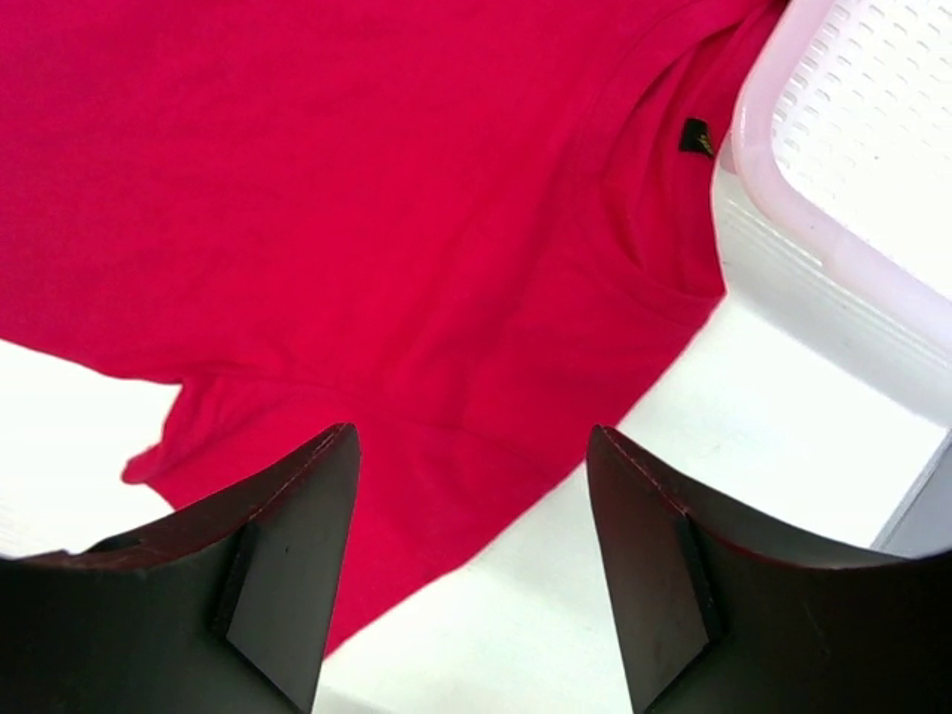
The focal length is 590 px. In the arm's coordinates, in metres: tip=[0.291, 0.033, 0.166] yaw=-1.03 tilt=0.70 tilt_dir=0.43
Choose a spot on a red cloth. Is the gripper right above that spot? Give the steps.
Red cloth: at (418, 222)
Where the gripper would land: (447, 343)
Error right in the picture ≈ -0.014 m
Error up in the picture ≈ 0.063 m
Picture right, in the arm's axes = (cos(yaw), sin(yaw)) = (cos(-1.03), sin(-1.03)) = (0.515, -0.857)
Picture up, in the arm's axes = (-sin(yaw), cos(yaw)) = (0.857, 0.515)
Move = error right × picture right + error up × picture up = -0.014 × (0.515, -0.857) + 0.063 × (0.857, 0.515) = (0.047, 0.044) m
Goal = tip + move = (0.291, 0.033) + (0.047, 0.044) = (0.338, 0.077) m
Distance to move = √(0.047² + 0.044²) = 0.064 m
Lined up (within 0.02 m)? 0.064 ≥ 0.02, so no
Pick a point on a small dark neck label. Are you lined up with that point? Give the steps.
Small dark neck label: at (695, 134)
Where the gripper would land: (447, 343)
Error right in the picture ≈ 0.126 m
Error up in the picture ≈ 0.104 m
Picture right, in the arm's axes = (cos(yaw), sin(yaw)) = (cos(-1.03), sin(-1.03)) = (0.515, -0.857)
Picture up, in the arm's axes = (-sin(yaw), cos(yaw)) = (0.857, 0.515)
Move = error right × picture right + error up × picture up = 0.126 × (0.515, -0.857) + 0.104 × (0.857, 0.515) = (0.154, -0.054) m
Goal = tip + move = (0.291, 0.033) + (0.154, -0.054) = (0.445, -0.021) m
Distance to move = √(0.154² + (-0.054)²) = 0.163 m
Lined up (within 0.02 m)? 0.163 ≥ 0.02, so no
